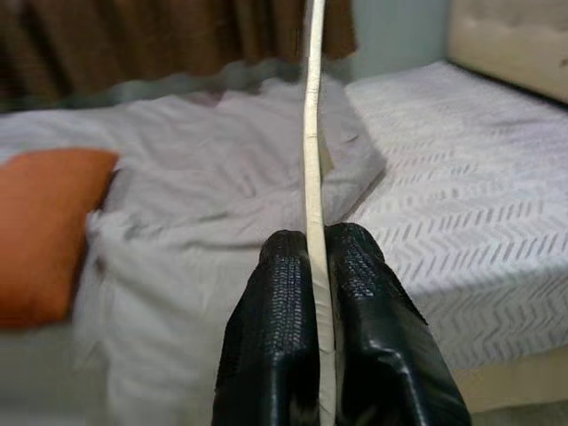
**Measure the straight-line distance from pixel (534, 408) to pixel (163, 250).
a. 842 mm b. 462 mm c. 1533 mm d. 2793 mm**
a

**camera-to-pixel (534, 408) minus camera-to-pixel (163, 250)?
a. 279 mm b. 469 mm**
a

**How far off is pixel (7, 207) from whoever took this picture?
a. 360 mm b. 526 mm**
b

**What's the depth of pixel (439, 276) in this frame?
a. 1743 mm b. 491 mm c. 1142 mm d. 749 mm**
b

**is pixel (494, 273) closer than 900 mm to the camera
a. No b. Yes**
b

